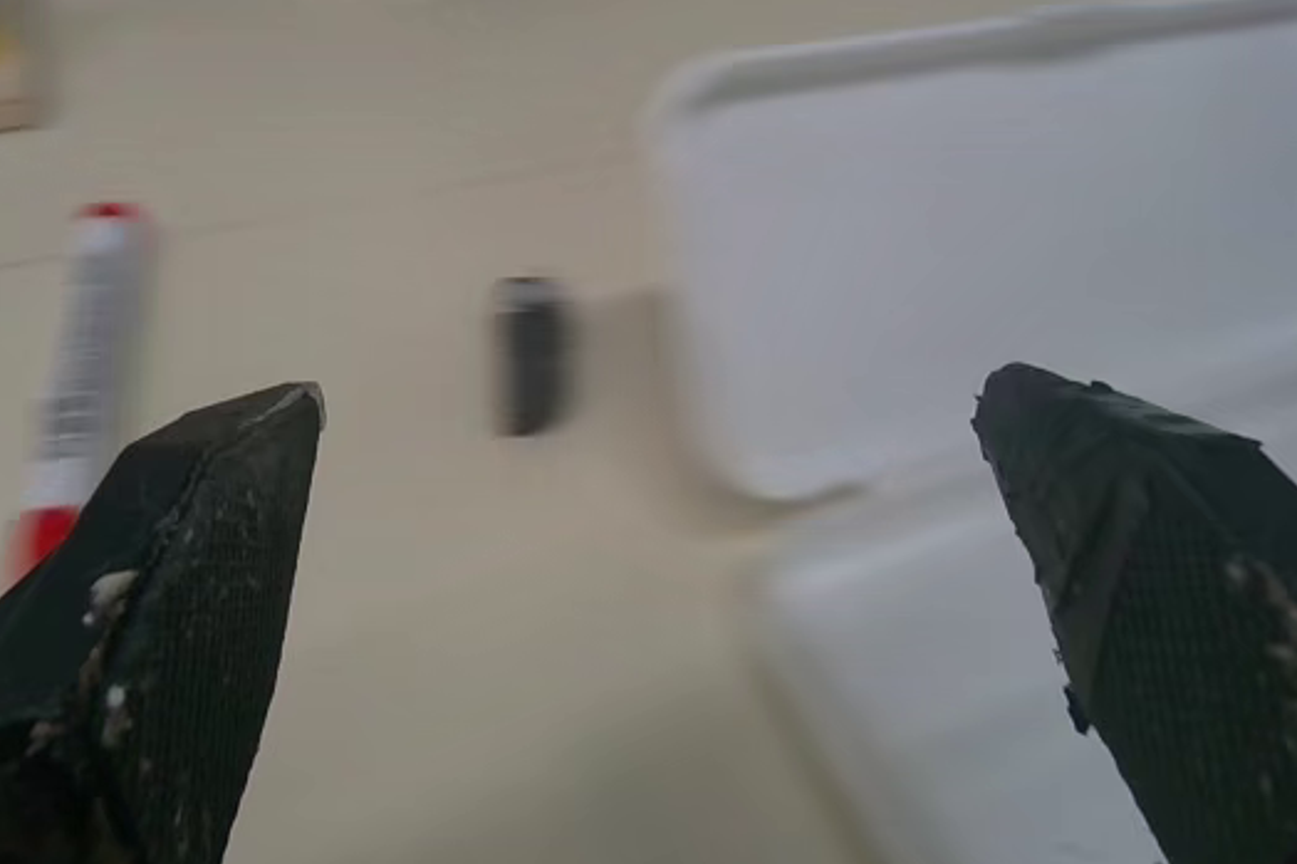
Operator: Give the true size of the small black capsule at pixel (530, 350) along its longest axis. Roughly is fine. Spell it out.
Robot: Four centimetres
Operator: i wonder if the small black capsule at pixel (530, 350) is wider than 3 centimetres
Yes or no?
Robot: No
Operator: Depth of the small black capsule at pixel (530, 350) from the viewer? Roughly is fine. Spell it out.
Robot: Twenty-two centimetres
